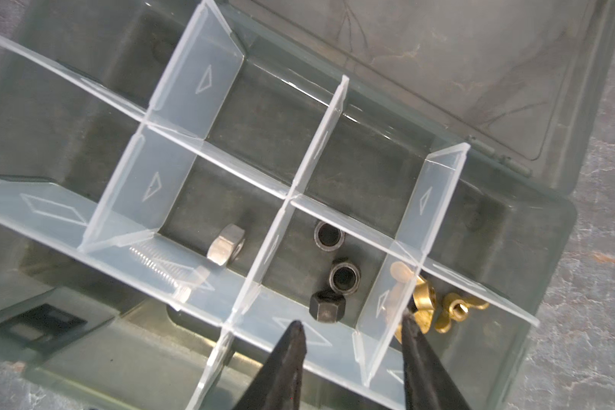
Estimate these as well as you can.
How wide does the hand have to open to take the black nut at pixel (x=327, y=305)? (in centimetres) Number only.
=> 2
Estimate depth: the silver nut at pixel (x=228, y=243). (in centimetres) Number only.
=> 15
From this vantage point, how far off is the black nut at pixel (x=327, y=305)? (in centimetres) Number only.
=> 16
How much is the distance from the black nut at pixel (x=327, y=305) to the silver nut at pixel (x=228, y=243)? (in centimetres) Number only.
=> 7
